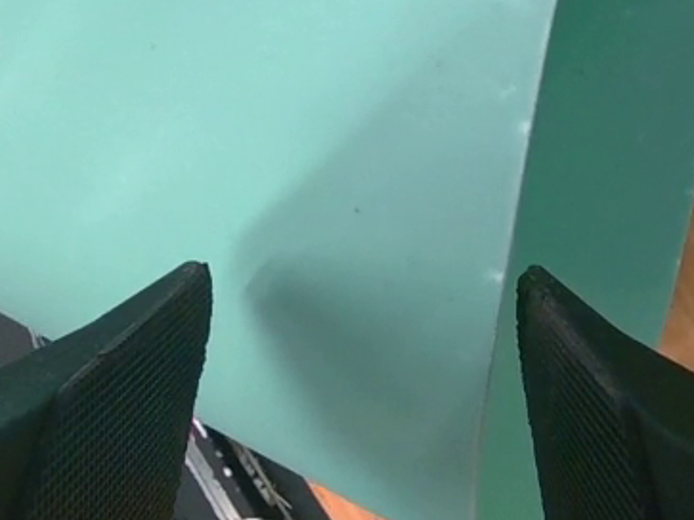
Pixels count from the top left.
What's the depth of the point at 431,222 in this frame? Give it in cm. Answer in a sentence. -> From where the picture was taken, the point at 431,222 is about 13.1 centimetres away.
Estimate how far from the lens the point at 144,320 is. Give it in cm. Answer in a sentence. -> The estimated depth of the point at 144,320 from the camera is 11.7 centimetres.
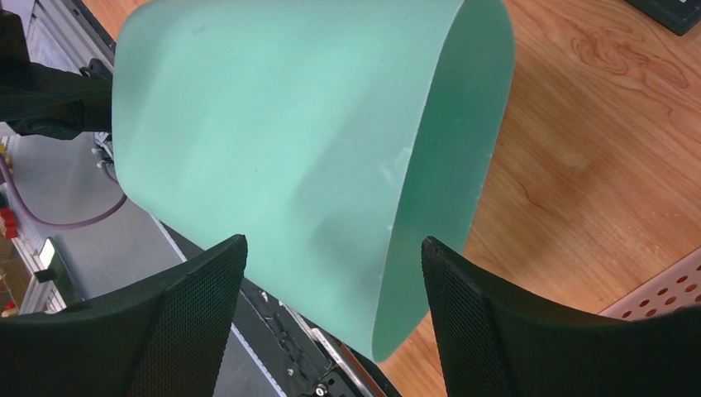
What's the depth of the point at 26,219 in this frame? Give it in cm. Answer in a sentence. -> From where the picture was taken, the point at 26,219 is about 79.4 centimetres away.
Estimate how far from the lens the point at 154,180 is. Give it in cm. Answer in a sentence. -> The estimated depth of the point at 154,180 from the camera is 23.2 centimetres.
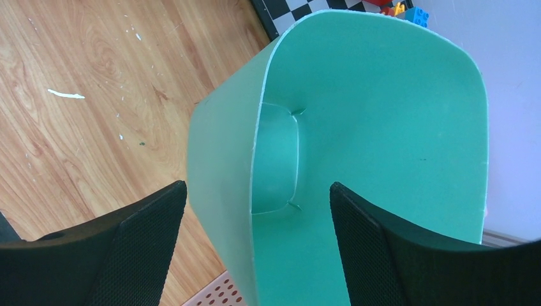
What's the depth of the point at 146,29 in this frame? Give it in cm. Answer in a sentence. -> From where the picture was taken, the point at 146,29 is about 34.0 centimetres away.
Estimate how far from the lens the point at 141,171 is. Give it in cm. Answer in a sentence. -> The estimated depth of the point at 141,171 from the camera is 34.5 centimetres.
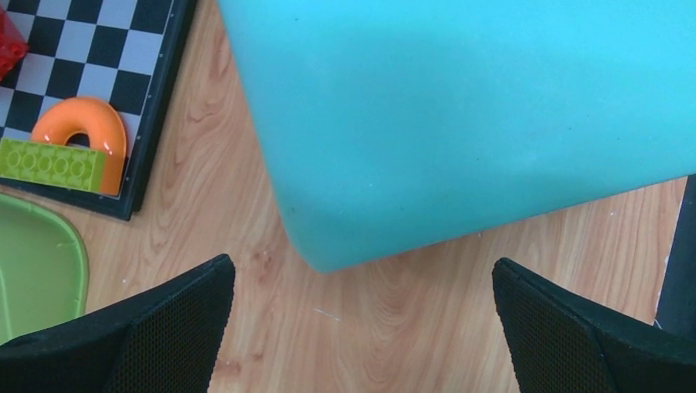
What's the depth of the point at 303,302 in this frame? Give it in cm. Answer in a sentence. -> From where the picture was taken, the point at 303,302 is about 32.9 centimetres away.
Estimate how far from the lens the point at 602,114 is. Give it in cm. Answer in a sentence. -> The estimated depth of the point at 602,114 from the camera is 12.8 centimetres.
